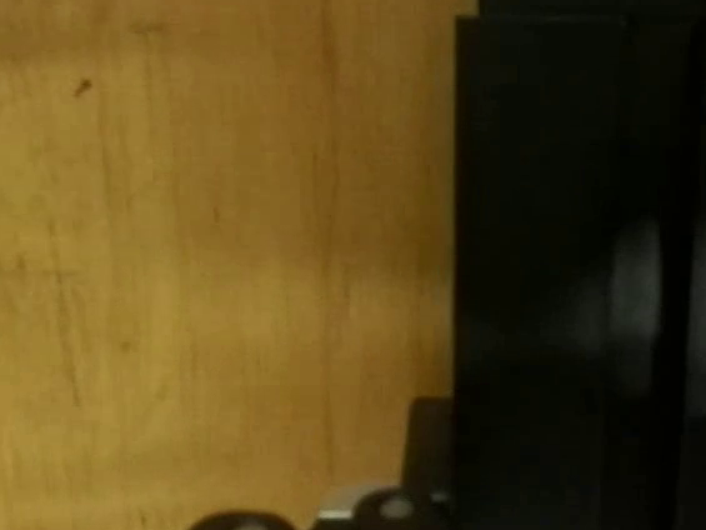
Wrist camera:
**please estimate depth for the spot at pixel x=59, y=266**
Roughly 17.6 cm from the viewpoint.

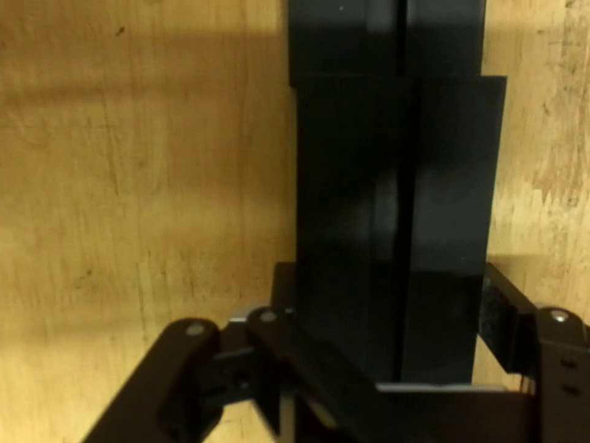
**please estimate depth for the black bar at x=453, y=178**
Roughly 13.8 cm from the viewpoint.

